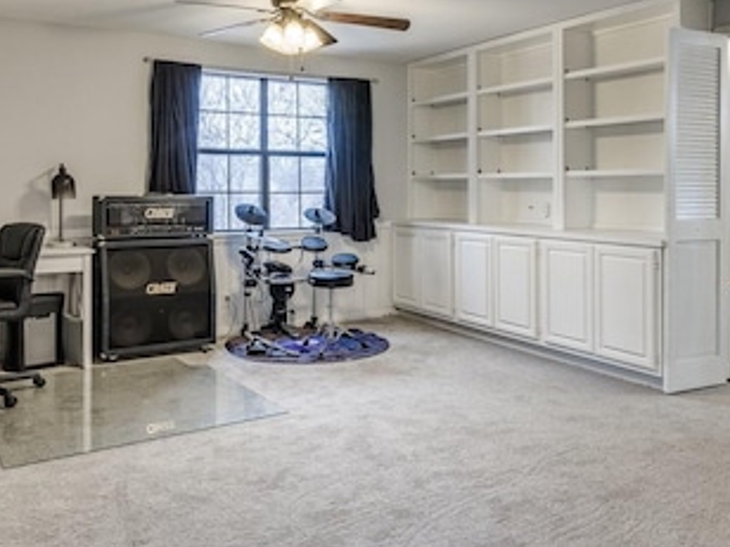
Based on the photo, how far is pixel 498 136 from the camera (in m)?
5.94

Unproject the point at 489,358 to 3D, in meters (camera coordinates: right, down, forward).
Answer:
(0.87, 0.57, 5.17)

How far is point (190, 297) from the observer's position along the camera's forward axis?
17.6 ft

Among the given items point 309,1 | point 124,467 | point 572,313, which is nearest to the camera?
point 124,467

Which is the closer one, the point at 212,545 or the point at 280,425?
the point at 212,545

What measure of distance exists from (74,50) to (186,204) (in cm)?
137

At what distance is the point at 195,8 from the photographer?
4611mm

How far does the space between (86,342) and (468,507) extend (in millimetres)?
2952

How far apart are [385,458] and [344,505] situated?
0.50 m

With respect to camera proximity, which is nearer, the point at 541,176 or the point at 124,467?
the point at 124,467

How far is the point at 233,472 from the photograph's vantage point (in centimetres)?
322

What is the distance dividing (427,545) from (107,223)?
11.1 feet

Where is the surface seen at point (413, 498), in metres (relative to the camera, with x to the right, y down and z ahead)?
(0.19, 0.85, 2.94)

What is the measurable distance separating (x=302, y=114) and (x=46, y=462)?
374 centimetres

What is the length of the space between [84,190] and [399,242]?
2.69m

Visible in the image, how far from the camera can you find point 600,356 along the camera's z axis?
185 inches

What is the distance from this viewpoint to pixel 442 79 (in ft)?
21.9

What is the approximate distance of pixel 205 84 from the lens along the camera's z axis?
5.86 metres

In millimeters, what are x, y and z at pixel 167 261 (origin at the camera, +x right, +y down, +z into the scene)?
(-1366, -103, 5249)

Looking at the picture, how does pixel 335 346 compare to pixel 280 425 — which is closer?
pixel 280 425

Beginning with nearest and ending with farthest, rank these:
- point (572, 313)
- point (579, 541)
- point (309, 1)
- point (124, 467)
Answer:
point (579, 541)
point (124, 467)
point (309, 1)
point (572, 313)

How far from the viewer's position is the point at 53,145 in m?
5.29

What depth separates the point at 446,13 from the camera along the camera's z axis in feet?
15.4
